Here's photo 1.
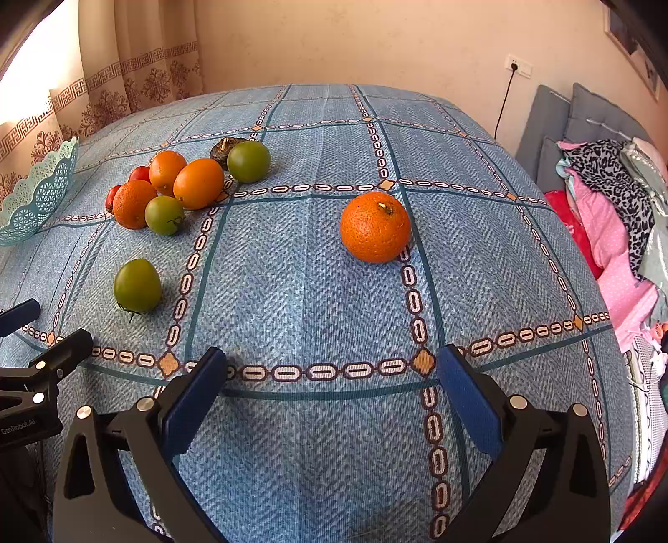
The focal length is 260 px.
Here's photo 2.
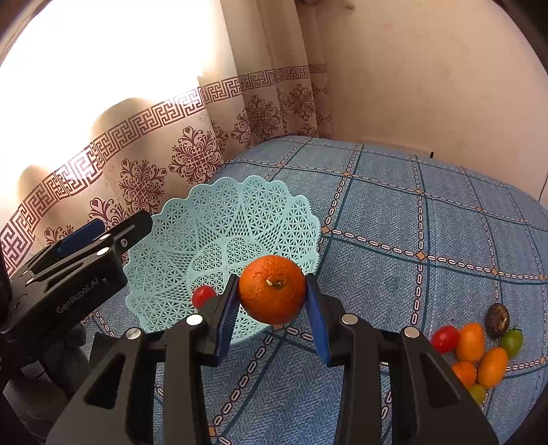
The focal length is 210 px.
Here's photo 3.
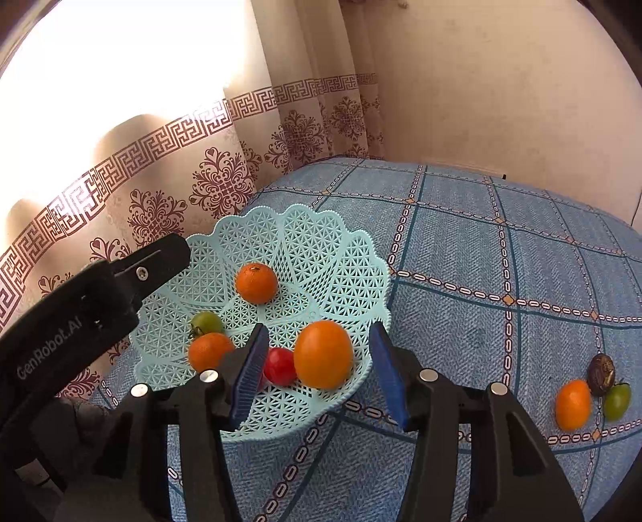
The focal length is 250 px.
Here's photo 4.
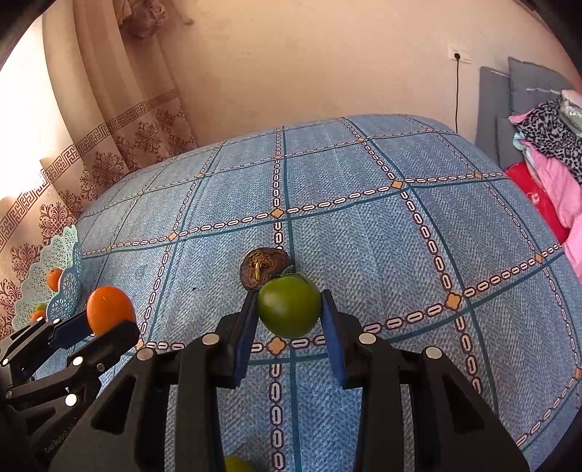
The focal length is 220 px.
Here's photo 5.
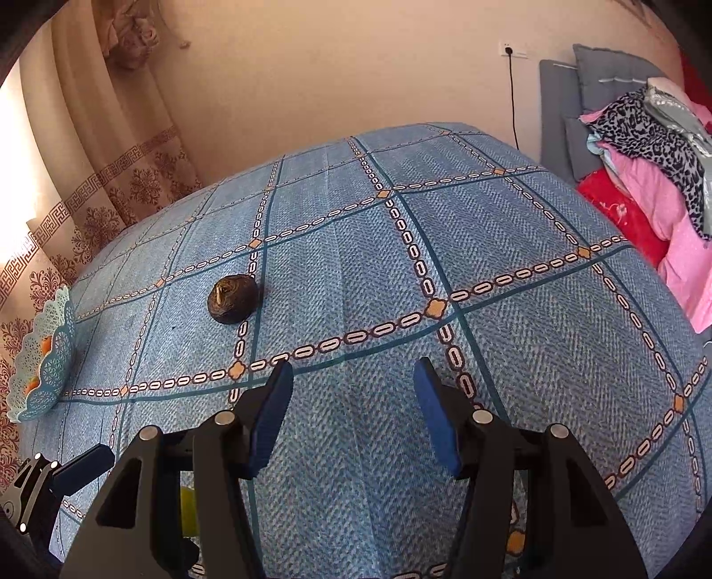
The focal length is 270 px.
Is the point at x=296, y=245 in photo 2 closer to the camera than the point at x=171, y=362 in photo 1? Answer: No.
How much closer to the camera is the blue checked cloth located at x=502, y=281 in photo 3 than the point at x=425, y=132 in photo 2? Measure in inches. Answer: 23.1 inches.
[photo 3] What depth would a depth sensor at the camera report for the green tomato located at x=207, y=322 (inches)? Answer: About 7.8 inches.
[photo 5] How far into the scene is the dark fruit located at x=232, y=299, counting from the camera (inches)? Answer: About 6.9 inches.
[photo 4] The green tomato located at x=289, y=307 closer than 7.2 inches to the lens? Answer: Yes.
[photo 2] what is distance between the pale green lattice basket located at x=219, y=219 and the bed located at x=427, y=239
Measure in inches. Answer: About 11.1 inches.
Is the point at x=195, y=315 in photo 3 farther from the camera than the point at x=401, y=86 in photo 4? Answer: No.
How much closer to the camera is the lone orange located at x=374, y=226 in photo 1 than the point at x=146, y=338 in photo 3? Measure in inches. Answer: 1.8 inches.
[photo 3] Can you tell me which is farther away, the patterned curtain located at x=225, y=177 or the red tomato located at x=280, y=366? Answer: The patterned curtain.
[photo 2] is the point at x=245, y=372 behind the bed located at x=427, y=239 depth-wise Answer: No.
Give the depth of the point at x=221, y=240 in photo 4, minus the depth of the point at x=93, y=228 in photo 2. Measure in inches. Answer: 2.7 inches.
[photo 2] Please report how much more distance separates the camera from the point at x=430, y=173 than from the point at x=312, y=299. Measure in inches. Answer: About 8.6 inches.
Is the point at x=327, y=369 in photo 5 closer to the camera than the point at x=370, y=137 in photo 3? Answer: Yes.
